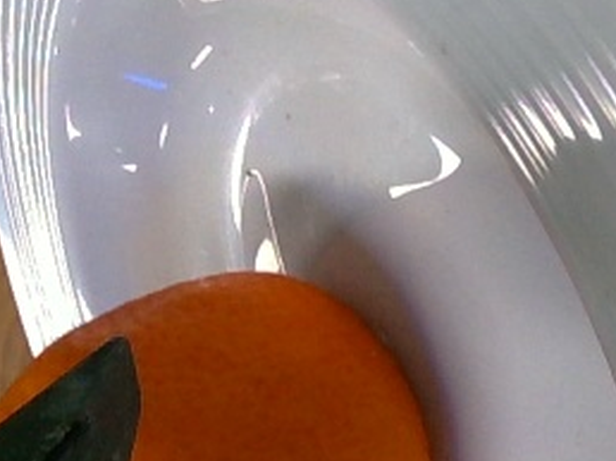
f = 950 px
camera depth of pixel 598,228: 0.09 meters
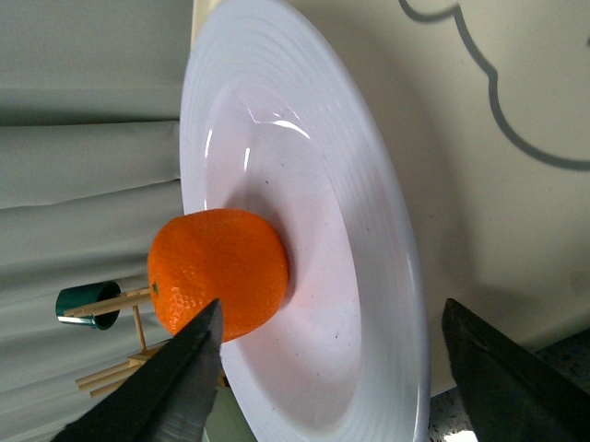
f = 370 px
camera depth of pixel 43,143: 0.32 meters
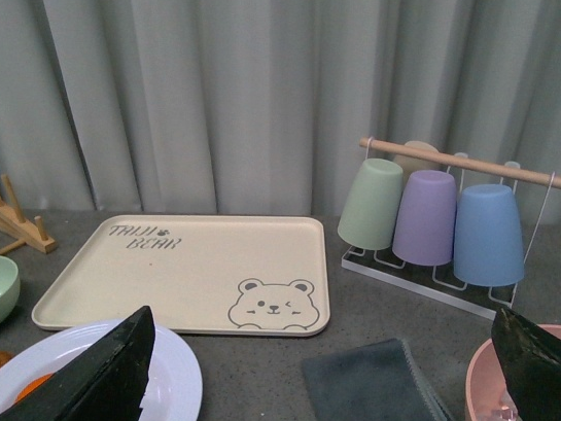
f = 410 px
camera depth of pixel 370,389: 0.41 meters
